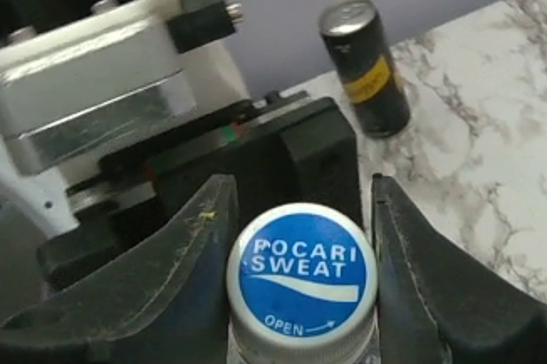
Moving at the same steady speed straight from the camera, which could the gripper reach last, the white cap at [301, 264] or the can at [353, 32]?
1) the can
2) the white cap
1) the can

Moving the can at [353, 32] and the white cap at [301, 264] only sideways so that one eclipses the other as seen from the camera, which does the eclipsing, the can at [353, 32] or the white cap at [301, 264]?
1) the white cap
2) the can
1) the white cap

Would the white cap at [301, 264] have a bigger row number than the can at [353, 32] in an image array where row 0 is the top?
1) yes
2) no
1) yes

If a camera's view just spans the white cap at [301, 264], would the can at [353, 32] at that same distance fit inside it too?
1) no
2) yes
1) no

